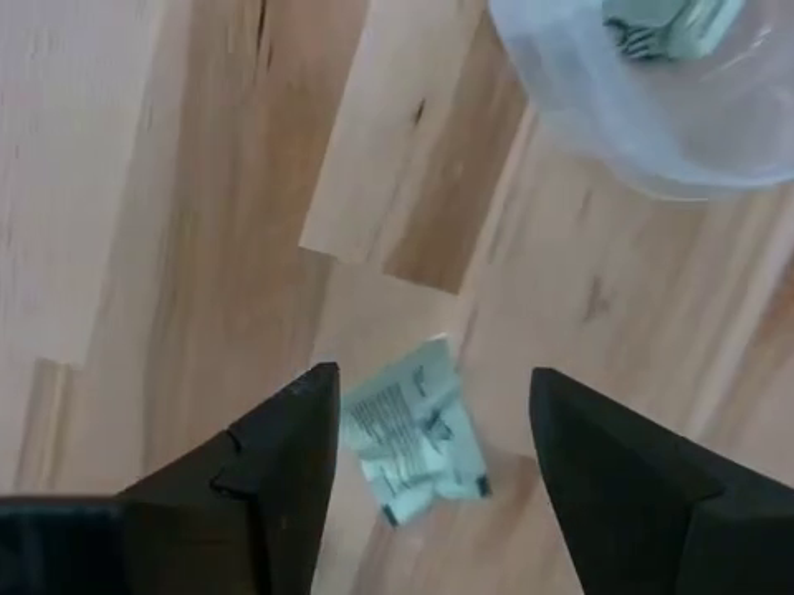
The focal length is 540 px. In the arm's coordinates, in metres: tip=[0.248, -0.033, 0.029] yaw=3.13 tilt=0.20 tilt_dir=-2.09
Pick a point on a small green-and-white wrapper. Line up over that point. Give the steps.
Small green-and-white wrapper: pixel (407, 430)
Spot straight below the gripper: (416, 343)
Offset right in the image ≈ -0.003 m
Offset up in the image ≈ -0.026 m
Image right, in the arm's axes = (cos(yaw), sin(yaw)) = (cos(3.13), sin(3.13)) = (-1.000, 0.012)
Image up, in the arm's axes = (-sin(yaw), cos(yaw)) = (-0.012, -1.000)
Move = offset right · image right + offset up · image up = -0.003 · (-1.000, 0.012) + (-0.026) · (-0.012, -1.000) = (0.003, 0.026) m
Target = tip + move = (0.248, -0.033) + (0.003, 0.026) = (0.251, -0.007) m
Length of the move = √(0.003² + 0.026²) = 0.026 m
Lined up before moving (within 0.02 m)? 0.026 ≥ 0.02, so no
